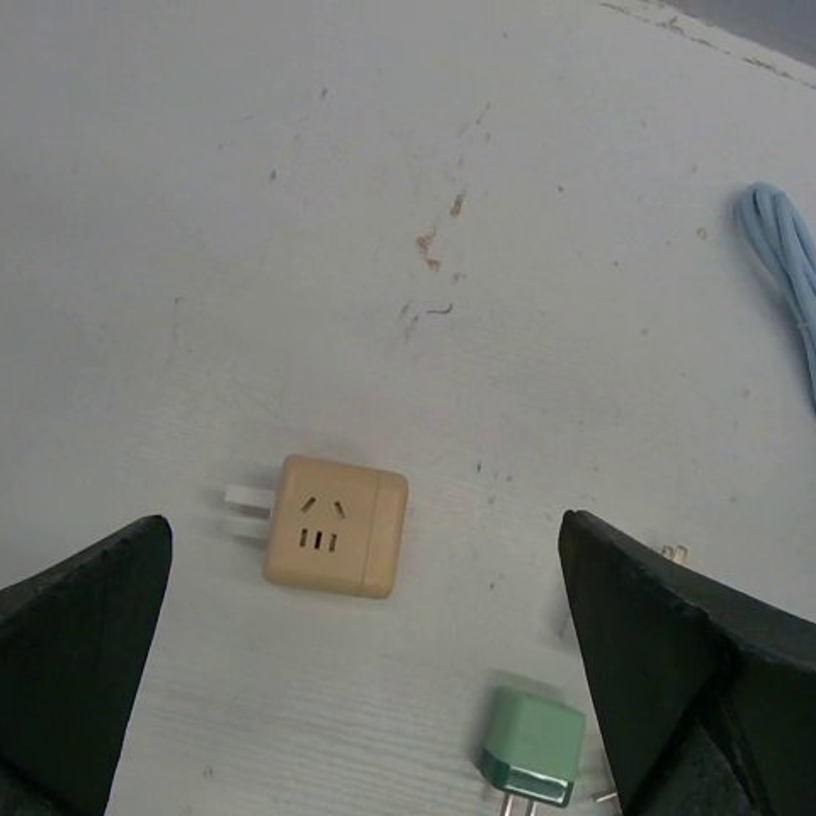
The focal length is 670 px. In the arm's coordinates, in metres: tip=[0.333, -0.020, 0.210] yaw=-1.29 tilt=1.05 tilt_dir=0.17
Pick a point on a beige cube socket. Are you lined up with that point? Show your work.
Beige cube socket: at (337, 517)
Spot straight below the gripper: (321, 536)
Offset right in the picture ~ 0.006 m
Offset up in the picture ~ 0.008 m
Picture right, in the arm's axes = (cos(yaw), sin(yaw)) = (cos(-1.29), sin(-1.29)) = (0.277, -0.961)
Picture up, in the arm's axes = (-sin(yaw), cos(yaw)) = (0.961, 0.277)
Move = offset right * picture right + offset up * picture up = 0.006 * (0.277, -0.961) + 0.008 * (0.961, 0.277) = (0.009, -0.004) m
Target = tip + move = (0.333, -0.020) + (0.009, -0.004) = (0.342, -0.024) m
Length of the move = sqrt(0.009**2 + (-0.004)**2) = 0.010 m
Lined up (within 0.02 m)? 0.010 < 0.02, so yes
